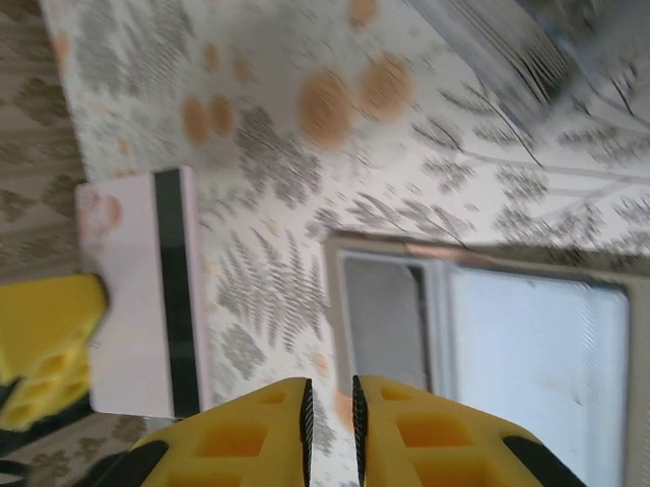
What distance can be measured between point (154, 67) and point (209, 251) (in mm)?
166

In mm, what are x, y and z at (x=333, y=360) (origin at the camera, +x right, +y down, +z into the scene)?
(4, 79, 267)

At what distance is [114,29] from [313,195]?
11.88 inches

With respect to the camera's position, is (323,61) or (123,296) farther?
(323,61)

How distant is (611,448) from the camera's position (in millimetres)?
146

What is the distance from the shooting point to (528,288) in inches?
5.89

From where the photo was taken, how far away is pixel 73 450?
65.2cm

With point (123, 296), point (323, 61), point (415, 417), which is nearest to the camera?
point (415, 417)

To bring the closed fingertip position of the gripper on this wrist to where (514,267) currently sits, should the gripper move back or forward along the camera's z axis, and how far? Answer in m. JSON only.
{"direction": "forward", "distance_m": 0.065}

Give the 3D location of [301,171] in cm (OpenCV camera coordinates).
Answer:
(-1.6, -4.3, 24.0)

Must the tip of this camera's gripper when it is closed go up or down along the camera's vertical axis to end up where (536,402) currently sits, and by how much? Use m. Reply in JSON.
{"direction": "down", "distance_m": 0.030}

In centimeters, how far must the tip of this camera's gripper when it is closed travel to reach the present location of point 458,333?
10.3

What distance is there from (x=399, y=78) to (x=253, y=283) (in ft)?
0.645

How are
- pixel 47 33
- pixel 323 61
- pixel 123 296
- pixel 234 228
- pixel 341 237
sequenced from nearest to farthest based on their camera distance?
1. pixel 123 296
2. pixel 323 61
3. pixel 341 237
4. pixel 234 228
5. pixel 47 33

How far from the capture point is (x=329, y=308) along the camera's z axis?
0.837 ft

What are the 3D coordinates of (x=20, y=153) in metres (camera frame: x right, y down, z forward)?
(-0.447, -0.130, 0.571)

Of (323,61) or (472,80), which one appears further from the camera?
(323,61)

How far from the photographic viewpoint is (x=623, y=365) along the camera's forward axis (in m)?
0.134

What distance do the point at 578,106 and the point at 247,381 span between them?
13.28 inches

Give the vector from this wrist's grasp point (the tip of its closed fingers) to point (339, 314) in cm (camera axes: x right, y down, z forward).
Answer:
(0.6, 0.8, 15.1)

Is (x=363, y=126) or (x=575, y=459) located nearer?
(x=575, y=459)

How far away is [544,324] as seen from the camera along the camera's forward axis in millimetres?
149

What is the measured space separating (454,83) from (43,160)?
2.121 feet

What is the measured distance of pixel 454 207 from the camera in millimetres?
175

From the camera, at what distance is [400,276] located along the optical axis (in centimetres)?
19.5

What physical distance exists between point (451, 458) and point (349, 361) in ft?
0.626

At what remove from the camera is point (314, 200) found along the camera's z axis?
23.9cm
